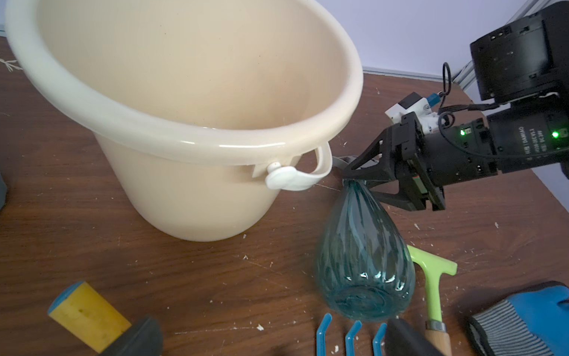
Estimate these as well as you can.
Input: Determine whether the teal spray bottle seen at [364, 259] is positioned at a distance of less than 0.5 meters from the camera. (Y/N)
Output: Y
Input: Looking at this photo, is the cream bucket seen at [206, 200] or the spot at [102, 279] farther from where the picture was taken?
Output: the spot at [102, 279]
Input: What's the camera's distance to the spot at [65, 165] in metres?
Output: 0.264 meters
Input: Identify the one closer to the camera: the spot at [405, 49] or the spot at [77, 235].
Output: the spot at [77, 235]
